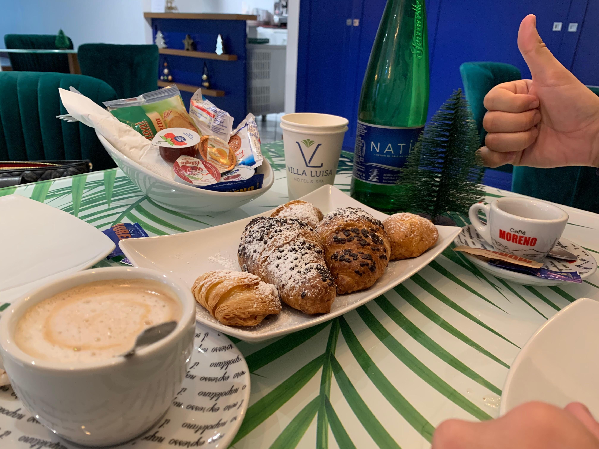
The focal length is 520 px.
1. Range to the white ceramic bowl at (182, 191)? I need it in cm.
48.6 centimetres
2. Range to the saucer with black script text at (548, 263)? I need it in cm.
43.7 centimetres
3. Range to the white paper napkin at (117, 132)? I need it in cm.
53.2 centimetres
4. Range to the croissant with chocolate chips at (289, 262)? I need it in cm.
37.3 centimetres
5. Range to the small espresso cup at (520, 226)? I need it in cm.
41.8 centimetres
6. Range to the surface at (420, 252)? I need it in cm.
43.7 centimetres
